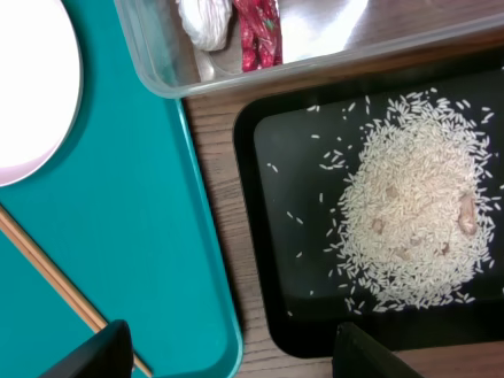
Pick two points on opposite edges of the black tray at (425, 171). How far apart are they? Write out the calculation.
Physical size ≈ 19.6 cm
Endpoints: (416, 67), (441, 345)
Size in the image = √((441 − 416)² + (345 − 67)²) = 279 px
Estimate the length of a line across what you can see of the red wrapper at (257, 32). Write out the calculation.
Physical size ≈ 2.8 cm
Endpoints: (241, 35), (280, 30)
Size in the image = √((280 − 241)² + (35 − 30)²) = 39 px
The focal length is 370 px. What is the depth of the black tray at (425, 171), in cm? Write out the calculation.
Distance from the camera = focal length × physical size ÷ size in the image = 370 × 19.6 ÷ 279 = 26.0 cm
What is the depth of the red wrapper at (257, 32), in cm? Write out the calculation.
Distance from the camera = focal length × physical size ÷ size in the image = 370 × 2.8 ÷ 39 = 26.6 cm
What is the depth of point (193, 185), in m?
0.30
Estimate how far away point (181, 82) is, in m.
0.28
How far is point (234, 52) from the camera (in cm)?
27.7
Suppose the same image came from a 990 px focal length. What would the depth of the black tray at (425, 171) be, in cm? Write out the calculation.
Distance from the camera = focal length × physical size ÷ size in the image = 990 × 19.6 ÷ 279 = 69.5 cm
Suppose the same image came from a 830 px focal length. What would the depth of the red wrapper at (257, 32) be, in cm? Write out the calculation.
Distance from the camera = focal length × physical size ÷ size in the image = 830 × 2.8 ÷ 39 = 59.6 cm
